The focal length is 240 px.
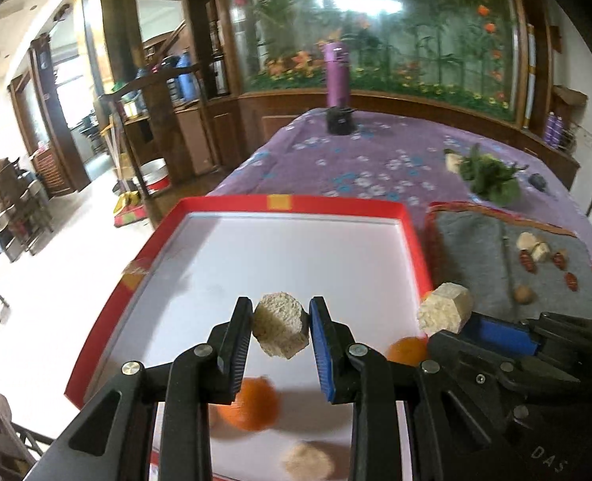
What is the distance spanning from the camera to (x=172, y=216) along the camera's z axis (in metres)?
0.258

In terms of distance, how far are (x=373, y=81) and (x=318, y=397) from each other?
1.461m

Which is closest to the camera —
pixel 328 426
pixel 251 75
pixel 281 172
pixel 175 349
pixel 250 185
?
pixel 328 426

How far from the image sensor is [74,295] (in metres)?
1.087

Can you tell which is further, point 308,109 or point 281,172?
point 308,109

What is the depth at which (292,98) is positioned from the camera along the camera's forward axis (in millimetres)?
1221

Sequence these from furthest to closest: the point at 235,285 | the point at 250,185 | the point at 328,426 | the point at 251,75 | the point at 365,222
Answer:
the point at 251,75, the point at 250,185, the point at 365,222, the point at 235,285, the point at 328,426

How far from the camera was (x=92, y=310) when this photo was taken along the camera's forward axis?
1016 millimetres

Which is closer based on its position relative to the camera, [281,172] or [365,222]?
[365,222]

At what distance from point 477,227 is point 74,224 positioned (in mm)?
2953

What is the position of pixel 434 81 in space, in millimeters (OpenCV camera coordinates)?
(812, -903, 1007)

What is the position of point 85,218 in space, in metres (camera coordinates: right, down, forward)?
(-2.143, -0.225, 1.807)

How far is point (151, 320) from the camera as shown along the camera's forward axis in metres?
0.178

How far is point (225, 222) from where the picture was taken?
27.1 cm

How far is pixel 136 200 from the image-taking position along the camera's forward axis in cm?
174.5

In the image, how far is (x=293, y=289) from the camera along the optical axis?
0.201m

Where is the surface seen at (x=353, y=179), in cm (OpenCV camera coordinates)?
(8.9, -9.4, 36.4)

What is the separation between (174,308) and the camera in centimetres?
18.7

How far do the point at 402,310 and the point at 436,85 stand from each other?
145.8 centimetres

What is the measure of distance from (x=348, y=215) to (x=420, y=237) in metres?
0.090

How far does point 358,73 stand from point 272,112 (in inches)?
22.18

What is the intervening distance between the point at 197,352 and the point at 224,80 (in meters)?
1.659

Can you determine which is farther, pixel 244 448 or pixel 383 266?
pixel 383 266
